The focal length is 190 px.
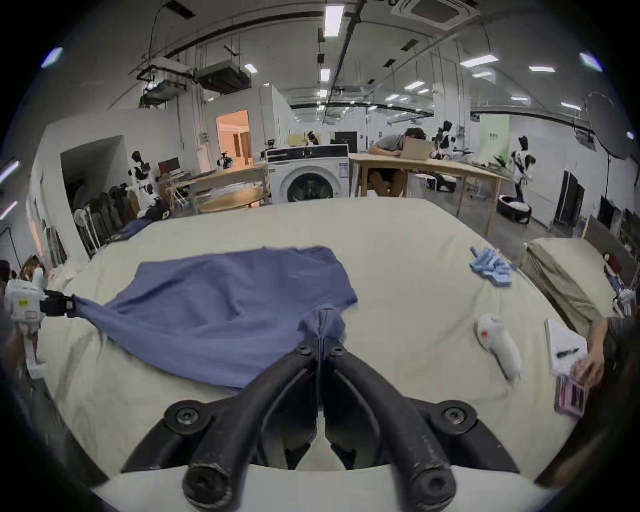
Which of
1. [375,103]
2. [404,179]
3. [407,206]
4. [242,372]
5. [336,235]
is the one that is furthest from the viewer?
[375,103]

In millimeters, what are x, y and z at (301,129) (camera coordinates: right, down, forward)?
(-708, -4942, 6338)

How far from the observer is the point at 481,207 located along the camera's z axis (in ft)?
8.473

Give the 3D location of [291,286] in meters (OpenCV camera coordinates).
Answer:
(-0.055, 0.060, 0.365)

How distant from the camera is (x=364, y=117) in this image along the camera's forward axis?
20.171 feet

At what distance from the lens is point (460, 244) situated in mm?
506

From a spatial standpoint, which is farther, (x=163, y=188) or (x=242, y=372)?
(x=163, y=188)

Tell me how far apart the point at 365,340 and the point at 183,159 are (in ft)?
22.138

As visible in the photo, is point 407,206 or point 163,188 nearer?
point 407,206

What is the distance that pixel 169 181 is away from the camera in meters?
3.394

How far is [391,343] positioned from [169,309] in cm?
42.9

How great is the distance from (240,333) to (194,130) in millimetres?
6561

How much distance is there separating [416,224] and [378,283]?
38.5cm

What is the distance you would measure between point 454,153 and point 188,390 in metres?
4.616

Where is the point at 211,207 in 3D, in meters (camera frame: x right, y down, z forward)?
(-1.033, -0.464, 1.576)

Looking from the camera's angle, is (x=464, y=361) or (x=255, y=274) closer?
(x=464, y=361)

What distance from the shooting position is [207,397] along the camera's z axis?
187mm

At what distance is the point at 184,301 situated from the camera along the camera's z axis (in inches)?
12.80

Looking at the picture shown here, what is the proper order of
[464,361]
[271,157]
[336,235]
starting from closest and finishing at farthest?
[464,361] → [336,235] → [271,157]

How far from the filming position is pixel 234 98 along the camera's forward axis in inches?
166.02

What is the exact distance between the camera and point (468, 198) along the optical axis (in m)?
3.067

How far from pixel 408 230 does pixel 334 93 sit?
796.6cm

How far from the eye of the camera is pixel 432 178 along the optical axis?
2305mm
